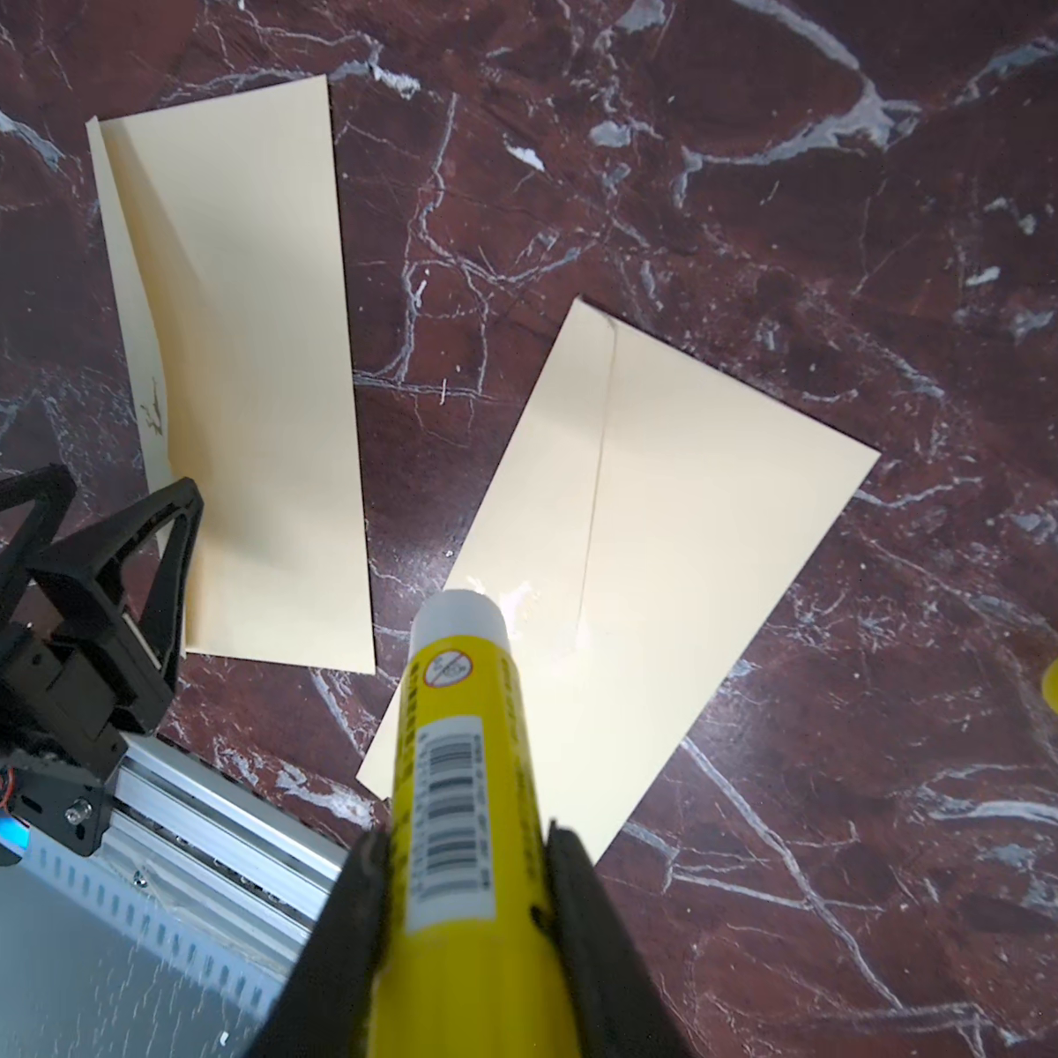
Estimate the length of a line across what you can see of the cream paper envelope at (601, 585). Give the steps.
True span ~ 11.0 cm
Endpoints: (474, 521), (739, 656)
Span in pixels = sqrt((739 - 474)**2 + (656 - 521)**2) = 297 px
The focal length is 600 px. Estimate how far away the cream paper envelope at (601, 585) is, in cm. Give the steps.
Depth = focal length * true span / span in pixels = 600 * 11.0 / 297 = 22.2 cm
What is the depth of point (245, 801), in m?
0.311
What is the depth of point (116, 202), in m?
0.248
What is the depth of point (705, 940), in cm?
25.4
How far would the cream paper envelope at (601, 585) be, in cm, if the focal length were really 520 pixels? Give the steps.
Depth = focal length * true span / span in pixels = 520 * 11.0 / 297 = 19.3 cm
